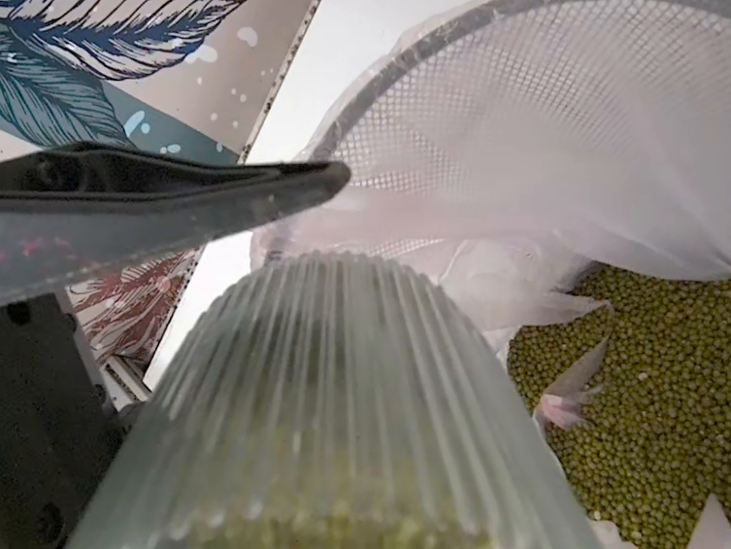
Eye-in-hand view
Input: What is the depth value of the spot at pixel (715,50)? Report lengths in inches. Leave out the unit.
Output: 9.0
Input: Roughly how much farther back than the spot at pixel (702,51) is the spot at pixel (499,306)? Report lengths in inches. Leave out the unit.
Output: 6.8
Input: Tell me the distance from the camera to the spot at pixel (697,427). Report lengths in inches. Leave out the unit.
Output: 15.7
Input: Please report the distance between the lens and the spot at pixel (650,189). Report lengths in inches. Leave out the unit.
Output: 13.3
Input: What's the distance between the spot at pixel (650,189) and the spot at pixel (697,427)? Report lengths in inches. Leave out the unit.
Output: 5.9
Input: Quick one: depth of the spot at pixel (678,13)? Report lengths in inches. Leave out the unit.
Output: 9.0
Input: distance from the spot at pixel (499,306) to the spot at pixel (678,13)? Report lengths in inches. Leave out the unit.
Output: 8.1
Input: What's the z-distance of the spot at pixel (567,96) from the camera? Report lengths in inches. Leave out the unit.
Output: 11.5
